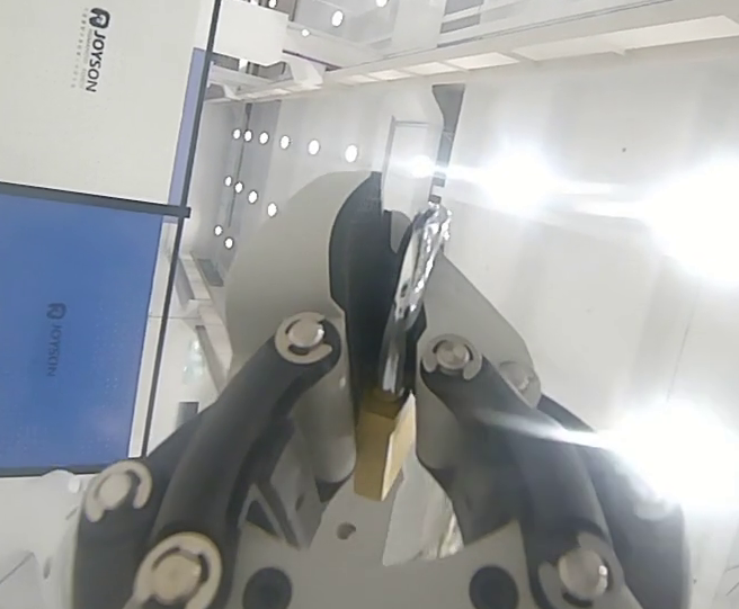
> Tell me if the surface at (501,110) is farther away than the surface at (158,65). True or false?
True.
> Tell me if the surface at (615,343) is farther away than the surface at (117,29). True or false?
True.
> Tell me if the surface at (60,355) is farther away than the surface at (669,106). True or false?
False.
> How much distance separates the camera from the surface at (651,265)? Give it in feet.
Roughly 19.0 ft.
